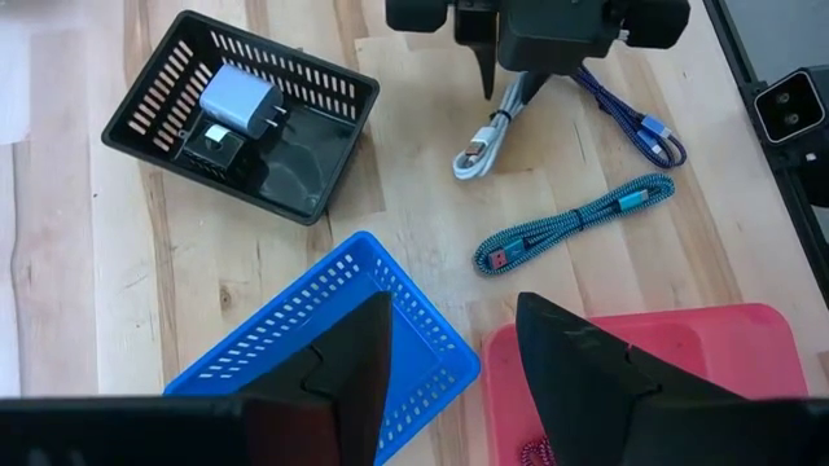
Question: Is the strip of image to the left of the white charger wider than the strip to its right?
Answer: no

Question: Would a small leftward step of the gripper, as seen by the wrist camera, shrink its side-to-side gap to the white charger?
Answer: yes

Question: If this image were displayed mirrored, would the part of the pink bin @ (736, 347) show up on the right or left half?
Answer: left

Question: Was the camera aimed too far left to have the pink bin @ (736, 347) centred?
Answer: yes

